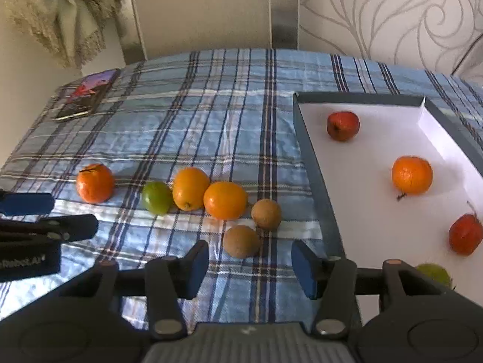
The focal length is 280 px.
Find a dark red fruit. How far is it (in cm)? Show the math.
Pixel: (343, 125)
Opposite edges: (343, 111), (343, 142)
Apparent span = 142 − 111 = 31 px
Actual span ≈ 3.2 cm
Depth = focal length × actual span ÷ apparent span = 280 × 3.2 ÷ 31 = 28.9 cm
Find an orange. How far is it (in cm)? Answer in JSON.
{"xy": [412, 174], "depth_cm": 20.5}
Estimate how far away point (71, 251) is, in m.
0.201
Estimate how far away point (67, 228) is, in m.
0.157
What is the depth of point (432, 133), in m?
0.276
